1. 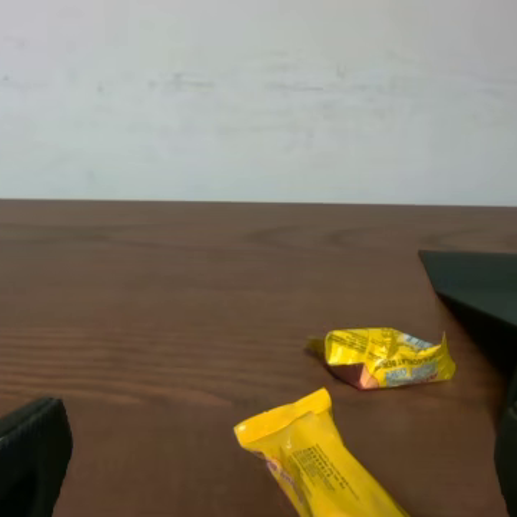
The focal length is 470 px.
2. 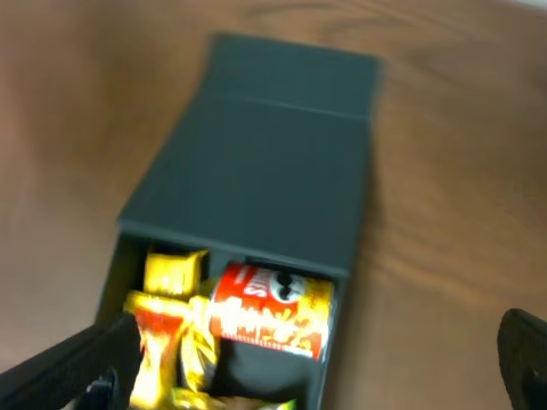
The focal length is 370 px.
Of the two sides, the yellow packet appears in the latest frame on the left.
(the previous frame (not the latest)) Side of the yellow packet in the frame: right.
